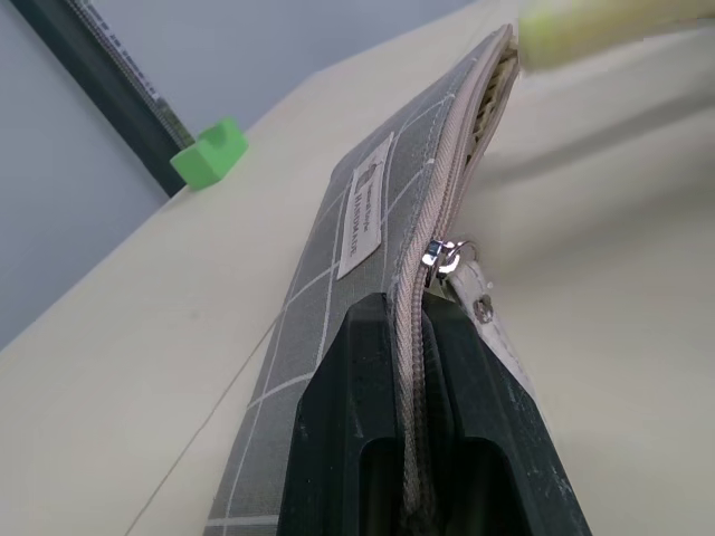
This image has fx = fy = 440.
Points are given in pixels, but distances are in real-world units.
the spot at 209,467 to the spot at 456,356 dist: 14.7 centimetres.
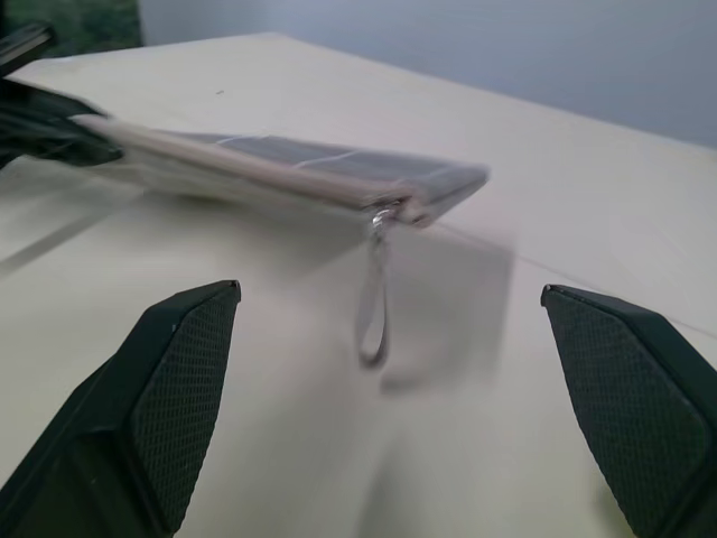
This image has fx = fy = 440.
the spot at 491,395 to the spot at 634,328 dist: 13.0 centimetres.
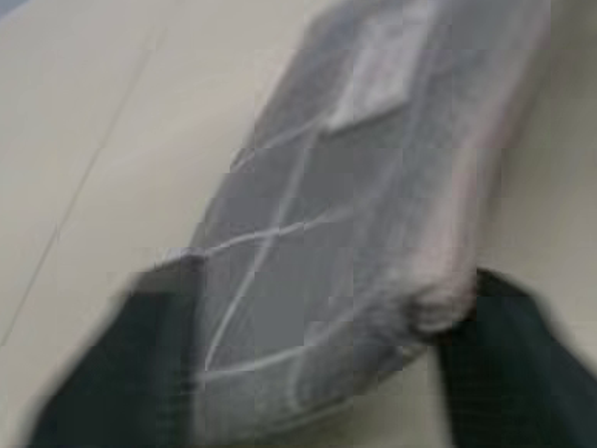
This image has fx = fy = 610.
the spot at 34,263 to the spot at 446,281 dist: 23.2 centimetres.
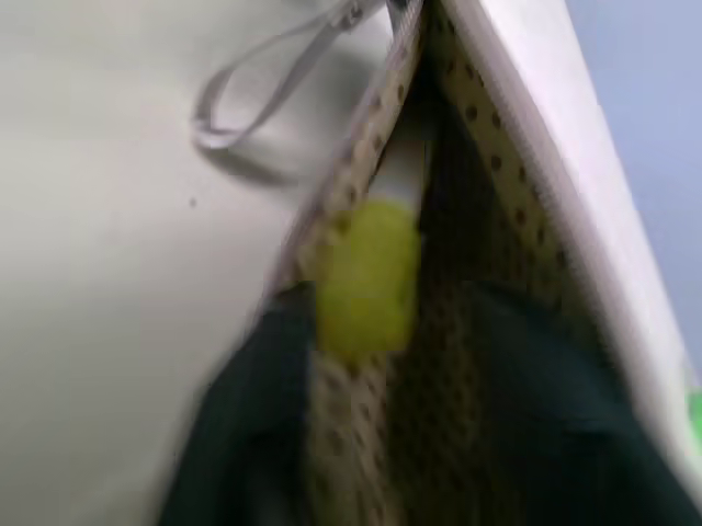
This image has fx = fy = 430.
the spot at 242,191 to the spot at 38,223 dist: 5.8 centimetres.
